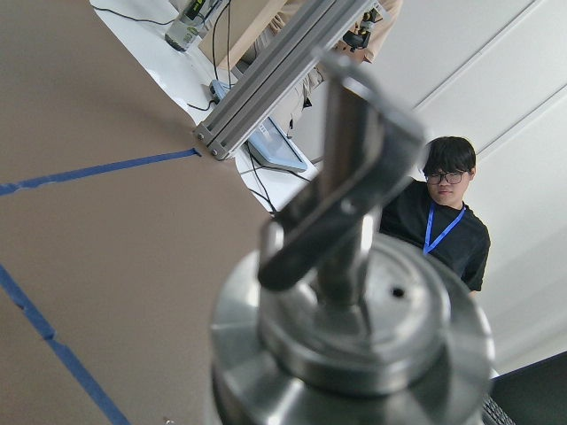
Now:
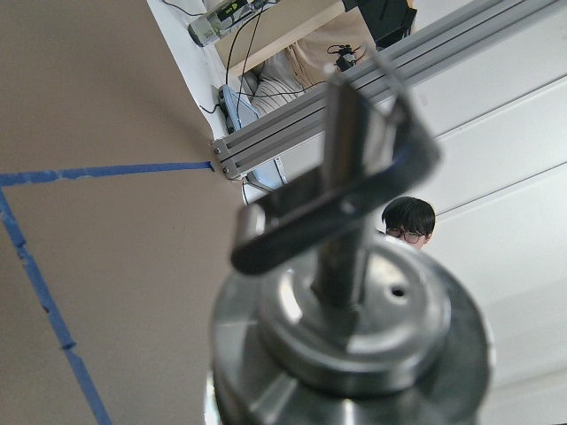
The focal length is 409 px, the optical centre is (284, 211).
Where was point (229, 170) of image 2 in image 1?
[217, 151]
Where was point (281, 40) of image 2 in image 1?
[259, 18]
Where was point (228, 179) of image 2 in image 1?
[218, 160]
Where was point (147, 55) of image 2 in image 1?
[107, 64]
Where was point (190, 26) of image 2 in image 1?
[166, 35]
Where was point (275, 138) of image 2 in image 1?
[249, 105]
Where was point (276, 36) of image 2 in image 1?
[252, 17]
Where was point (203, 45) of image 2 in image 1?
[184, 49]
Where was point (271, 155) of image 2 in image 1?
[251, 122]
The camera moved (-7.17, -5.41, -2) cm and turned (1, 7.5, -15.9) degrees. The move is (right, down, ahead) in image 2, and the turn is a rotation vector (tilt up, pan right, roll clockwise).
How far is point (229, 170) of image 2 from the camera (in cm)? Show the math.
In image 1: (217, 151)
Lens distortion: small
Corrected for the turn = (217, 151) rotated by (-1, -7.5, 15.9) degrees = (180, 133)
Shift in x = 180 - 229 = -49 px
Pixels from centre = 180 - 284 = -104 px
Depth = (focal length * move right - pixels from centre * move ahead) / shift = (409 * (-7.17) - (-104) * (-2)) / (-49) = (-2932.53 - 208) / (-49) = -3140.53 / (-49) = 64.1 cm
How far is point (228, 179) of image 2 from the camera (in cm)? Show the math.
In image 1: (218, 160)
Lens distortion: small
Corrected for the turn = (218, 160) rotated by (-1, -7.5, 15.9) degrees = (179, 142)
Shift in x = 179 - 228 = -49 px
Pixels from centre = 179 - 284 = -105 px
Depth = (focal length * move right - pixels from centre * move ahead) / shift = (409 * (-7.17) - (-105) * (-2)) / (-49) = (-2932.53 - 210) / (-49) = -3142.53 / (-49) = 64.1 cm
